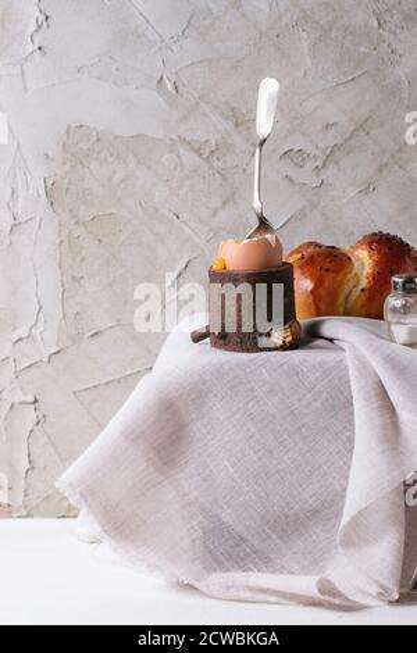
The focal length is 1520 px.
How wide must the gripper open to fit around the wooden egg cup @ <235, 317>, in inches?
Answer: 2.1 inches.
